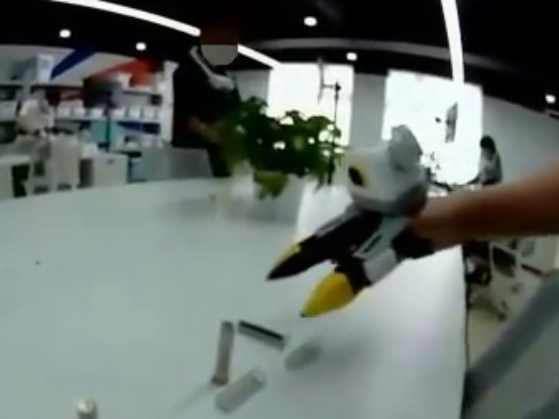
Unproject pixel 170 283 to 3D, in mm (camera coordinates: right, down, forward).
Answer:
(-150, 102, 464)

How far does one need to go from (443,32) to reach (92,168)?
416.6 cm

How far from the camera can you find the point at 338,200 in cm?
150.7

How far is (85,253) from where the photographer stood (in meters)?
0.525

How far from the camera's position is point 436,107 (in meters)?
4.249

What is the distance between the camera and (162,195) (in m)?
1.135

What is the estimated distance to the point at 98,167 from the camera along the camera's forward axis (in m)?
2.837

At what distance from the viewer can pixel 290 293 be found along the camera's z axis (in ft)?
1.619

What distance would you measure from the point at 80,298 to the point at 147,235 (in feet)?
0.988

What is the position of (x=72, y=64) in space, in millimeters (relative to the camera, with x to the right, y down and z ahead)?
(-2761, -2256, 4143)

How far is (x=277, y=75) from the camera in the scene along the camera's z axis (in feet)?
17.331

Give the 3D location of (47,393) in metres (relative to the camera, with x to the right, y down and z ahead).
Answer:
(-0.182, 0.144, 0.208)

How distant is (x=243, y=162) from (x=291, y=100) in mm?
4561

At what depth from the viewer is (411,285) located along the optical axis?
61.5cm

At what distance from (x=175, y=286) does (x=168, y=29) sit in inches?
224.84

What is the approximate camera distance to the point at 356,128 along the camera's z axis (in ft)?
15.728

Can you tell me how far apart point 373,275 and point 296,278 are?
27.0 centimetres

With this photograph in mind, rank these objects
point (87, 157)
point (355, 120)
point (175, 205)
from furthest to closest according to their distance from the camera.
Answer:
1. point (355, 120)
2. point (87, 157)
3. point (175, 205)

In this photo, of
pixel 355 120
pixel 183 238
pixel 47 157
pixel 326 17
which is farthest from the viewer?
pixel 355 120

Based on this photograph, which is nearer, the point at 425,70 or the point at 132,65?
the point at 425,70

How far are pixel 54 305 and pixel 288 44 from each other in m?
5.068

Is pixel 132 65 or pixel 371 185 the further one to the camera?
pixel 132 65

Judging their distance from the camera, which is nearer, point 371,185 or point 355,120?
point 371,185
